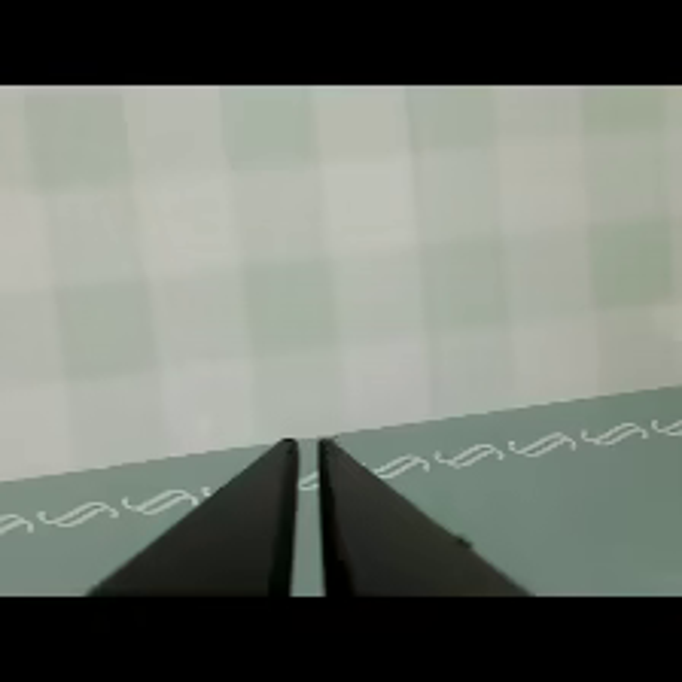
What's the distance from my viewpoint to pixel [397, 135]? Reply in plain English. That's 31.6 cm.
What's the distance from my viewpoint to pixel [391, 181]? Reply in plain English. That's 31.9 cm.
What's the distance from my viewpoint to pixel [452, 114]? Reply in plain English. That's 31.8 cm.
